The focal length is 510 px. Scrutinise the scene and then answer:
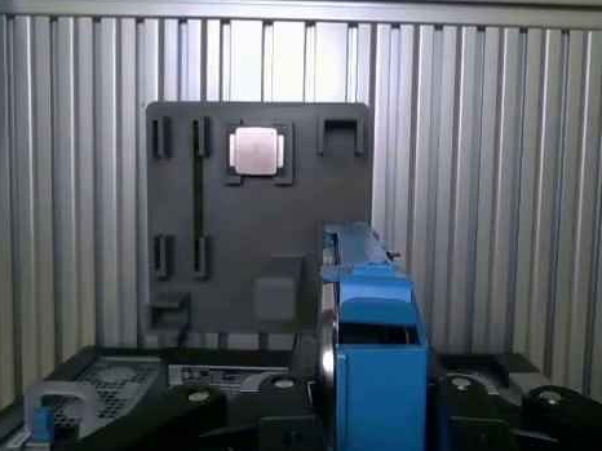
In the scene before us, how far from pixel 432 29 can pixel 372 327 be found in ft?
1.32

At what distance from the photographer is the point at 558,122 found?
0.47 meters

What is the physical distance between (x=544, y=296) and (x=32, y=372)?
502 millimetres

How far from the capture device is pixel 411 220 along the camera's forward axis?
18.85 inches

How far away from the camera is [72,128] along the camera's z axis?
1.587 ft

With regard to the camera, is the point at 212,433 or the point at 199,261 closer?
the point at 212,433

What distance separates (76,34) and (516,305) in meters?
0.49

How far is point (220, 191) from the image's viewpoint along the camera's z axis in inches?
18.75

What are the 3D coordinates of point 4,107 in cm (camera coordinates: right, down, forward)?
(-27.8, -11.0, 48.4)

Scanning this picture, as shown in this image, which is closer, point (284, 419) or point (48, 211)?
point (284, 419)

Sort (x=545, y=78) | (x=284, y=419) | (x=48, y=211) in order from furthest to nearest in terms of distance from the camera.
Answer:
(x=48, y=211), (x=545, y=78), (x=284, y=419)

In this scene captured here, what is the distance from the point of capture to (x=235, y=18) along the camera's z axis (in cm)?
46.6

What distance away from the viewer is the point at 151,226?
0.48m

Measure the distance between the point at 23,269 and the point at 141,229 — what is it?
12.1 centimetres

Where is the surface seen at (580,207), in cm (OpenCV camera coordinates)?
(26.7, -1.7, 47.4)

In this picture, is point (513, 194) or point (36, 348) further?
point (36, 348)

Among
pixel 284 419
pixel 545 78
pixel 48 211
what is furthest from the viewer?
pixel 48 211

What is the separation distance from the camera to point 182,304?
0.48m

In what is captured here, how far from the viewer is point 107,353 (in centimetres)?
50.1

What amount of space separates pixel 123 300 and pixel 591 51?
0.50 meters

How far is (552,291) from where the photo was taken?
483 mm

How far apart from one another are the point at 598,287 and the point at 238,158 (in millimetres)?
365

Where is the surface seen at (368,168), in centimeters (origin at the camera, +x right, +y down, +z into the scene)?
(6.3, -5.3, 47.2)
